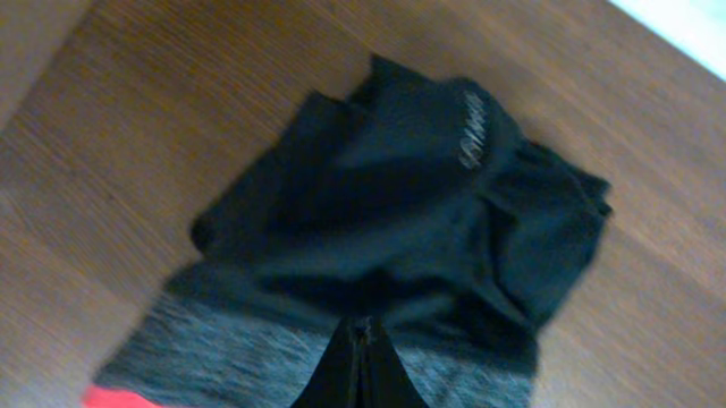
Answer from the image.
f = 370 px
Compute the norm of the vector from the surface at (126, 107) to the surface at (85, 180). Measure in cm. 6.7 cm.
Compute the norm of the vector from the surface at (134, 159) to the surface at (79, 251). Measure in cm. 8.5 cm.
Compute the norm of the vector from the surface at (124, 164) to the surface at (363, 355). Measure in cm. 29.7 cm.
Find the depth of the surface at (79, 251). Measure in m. 0.289 m.
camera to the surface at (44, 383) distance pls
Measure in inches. 11.4 in.
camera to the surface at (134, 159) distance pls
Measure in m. 0.291 m.
